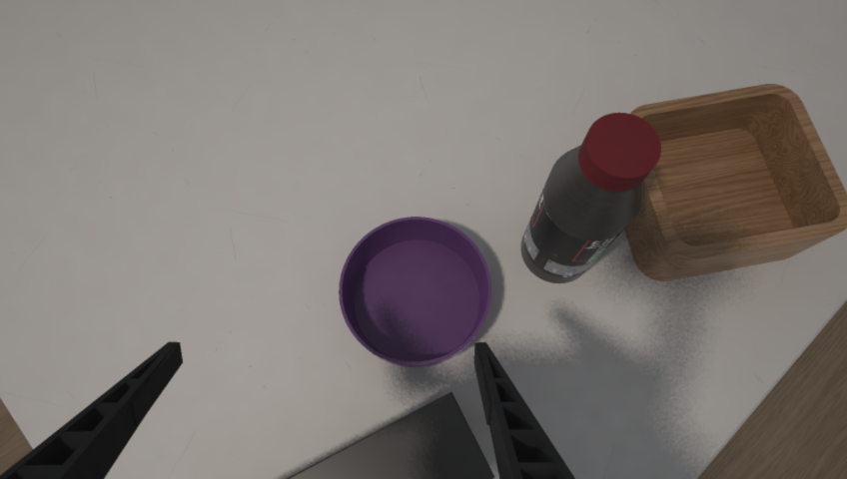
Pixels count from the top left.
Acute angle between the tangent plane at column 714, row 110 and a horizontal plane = 90°
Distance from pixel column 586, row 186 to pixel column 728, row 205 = 16 cm
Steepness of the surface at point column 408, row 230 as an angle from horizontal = 84°
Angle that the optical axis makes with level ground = 70°
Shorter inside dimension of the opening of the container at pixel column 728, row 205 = 8 cm
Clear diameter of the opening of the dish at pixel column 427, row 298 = 8 cm
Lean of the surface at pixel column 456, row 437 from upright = 90°
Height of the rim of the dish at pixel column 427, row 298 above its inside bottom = 3 cm
